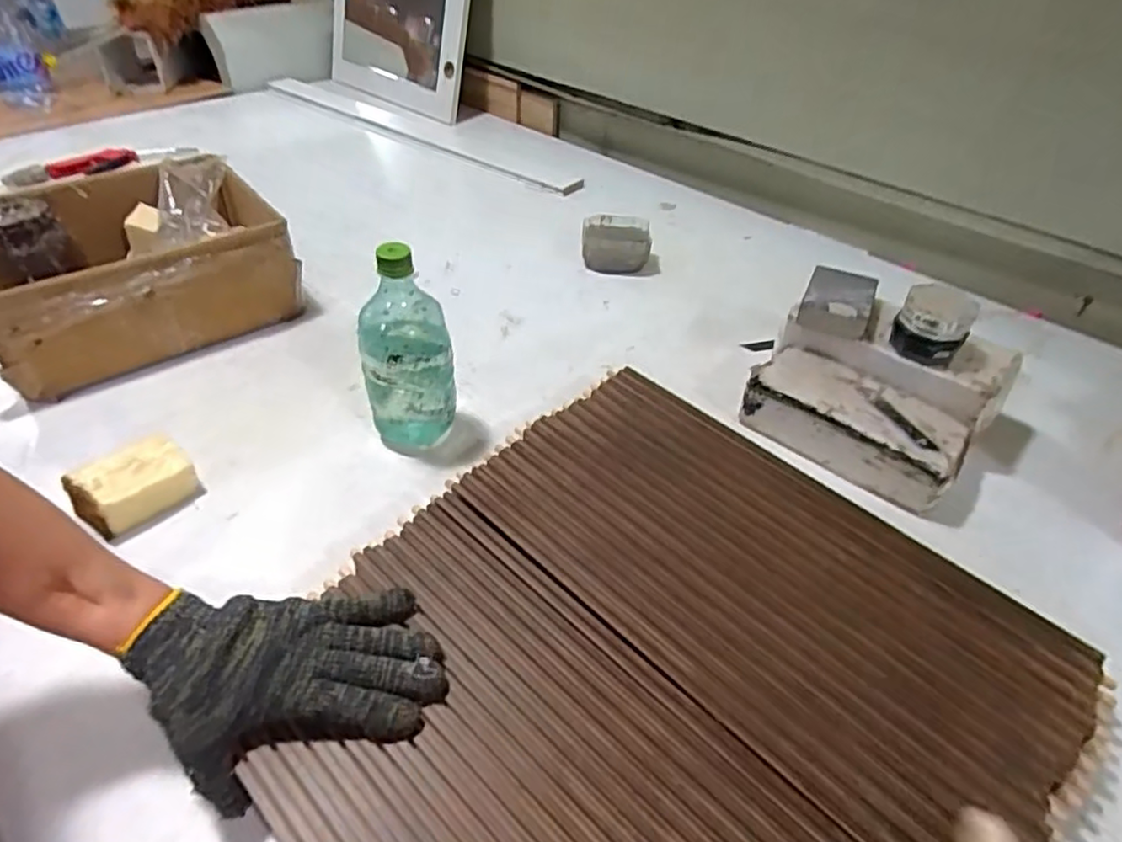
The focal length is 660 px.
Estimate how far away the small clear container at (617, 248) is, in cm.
98.9
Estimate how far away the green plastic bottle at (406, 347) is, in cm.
64.0
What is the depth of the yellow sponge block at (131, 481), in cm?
60.0
